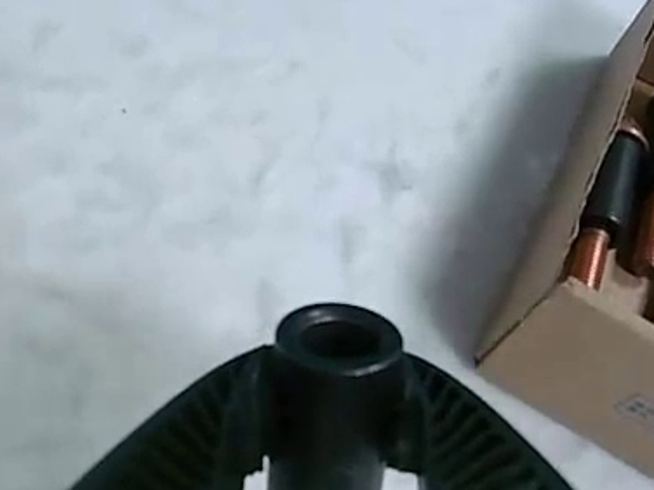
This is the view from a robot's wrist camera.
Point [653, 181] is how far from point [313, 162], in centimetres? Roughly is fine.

roughly 10 centimetres

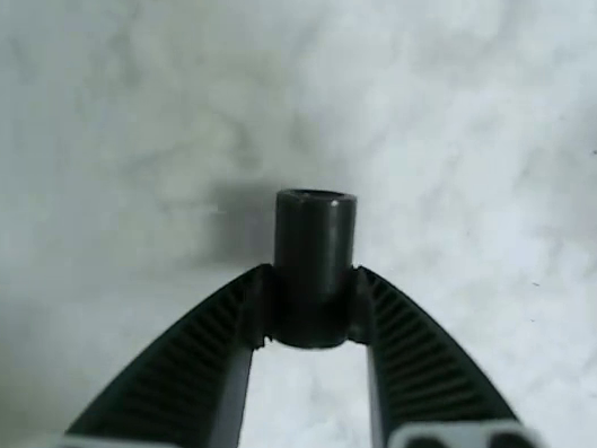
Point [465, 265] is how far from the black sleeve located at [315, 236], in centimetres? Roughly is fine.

roughly 6 centimetres

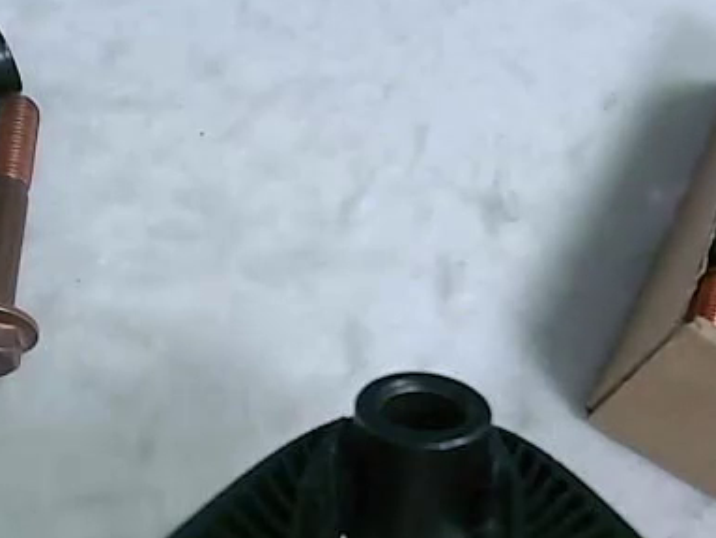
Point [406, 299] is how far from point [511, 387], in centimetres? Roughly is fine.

roughly 4 centimetres

